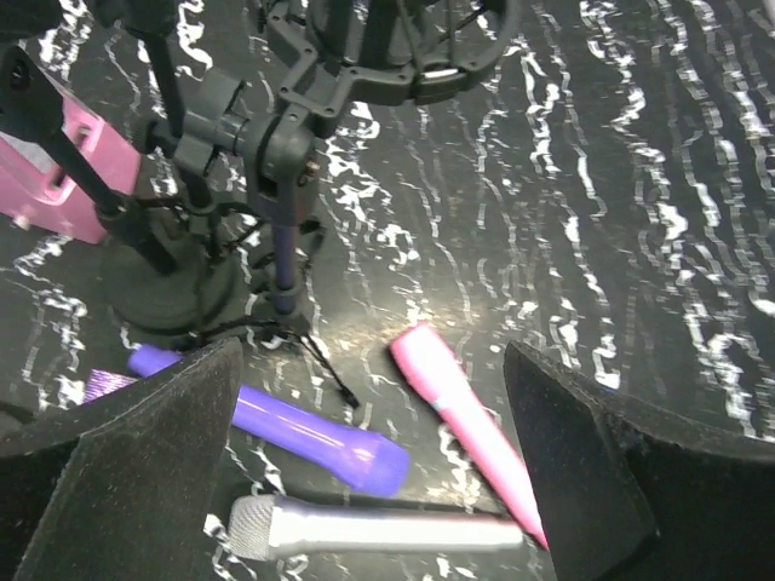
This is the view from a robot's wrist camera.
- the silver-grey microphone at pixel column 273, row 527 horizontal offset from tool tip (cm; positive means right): -7.5
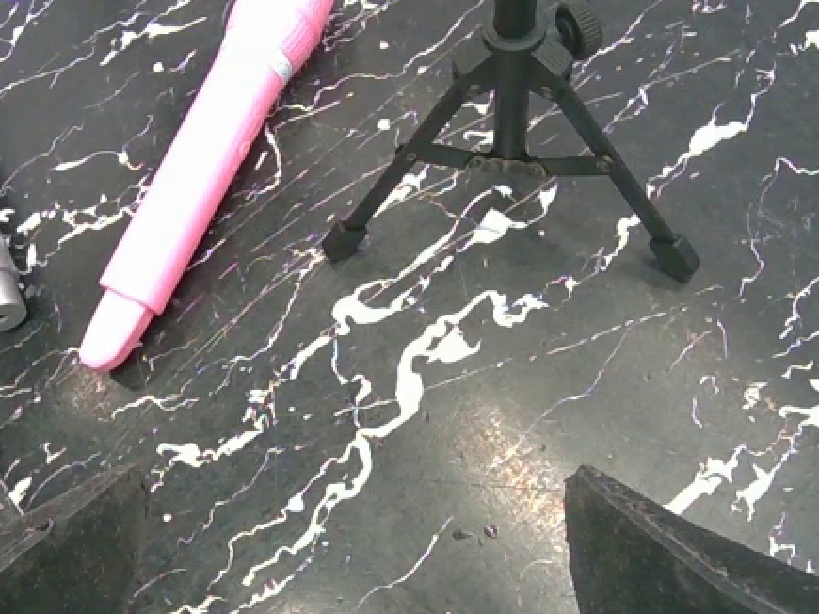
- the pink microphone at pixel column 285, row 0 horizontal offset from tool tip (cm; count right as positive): -3.5
